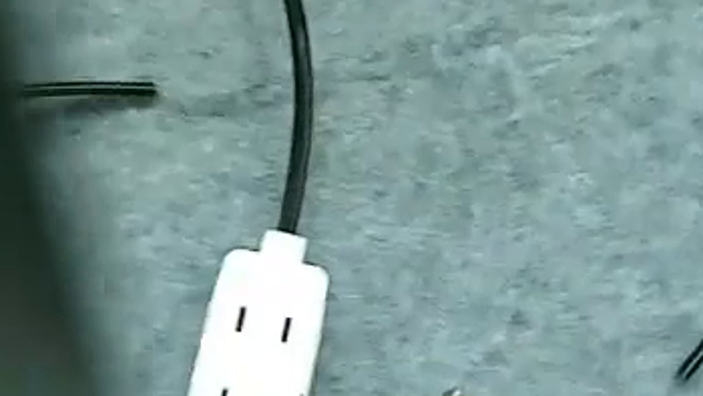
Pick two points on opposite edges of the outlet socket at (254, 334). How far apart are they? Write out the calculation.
Actual size ≈ 3.0 cm
Endpoints: (203, 324), (317, 348)
Apparent size = √((317 − 203)² + (348 − 324)²) = 116 px
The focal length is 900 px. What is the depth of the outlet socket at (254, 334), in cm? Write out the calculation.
Distance from the camera = focal length × actual size / apparent size = 900 × 3.0 / 116 = 23.3 cm
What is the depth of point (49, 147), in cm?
25.2
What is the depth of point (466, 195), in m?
0.257
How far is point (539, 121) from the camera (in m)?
0.259
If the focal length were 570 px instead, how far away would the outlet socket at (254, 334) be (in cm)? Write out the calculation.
Distance from the camera = focal length × actual size / apparent size = 570 × 3.0 / 116 = 14.7 cm
